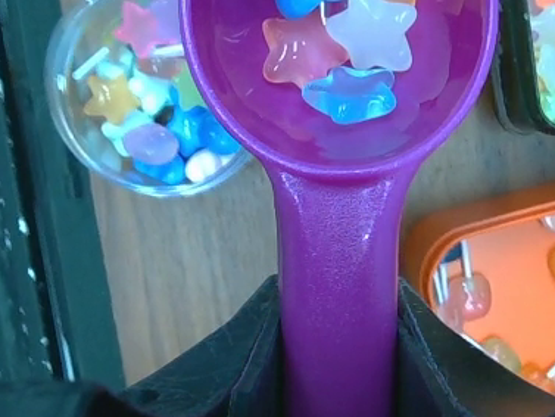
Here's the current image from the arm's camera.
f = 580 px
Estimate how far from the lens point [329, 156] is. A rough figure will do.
10 centimeters

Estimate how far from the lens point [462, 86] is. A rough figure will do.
10 centimeters

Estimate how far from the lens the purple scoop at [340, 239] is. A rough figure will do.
10 centimeters

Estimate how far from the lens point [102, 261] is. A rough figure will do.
29 centimeters

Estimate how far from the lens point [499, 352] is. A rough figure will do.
27 centimeters

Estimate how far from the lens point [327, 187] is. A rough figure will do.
10 centimeters

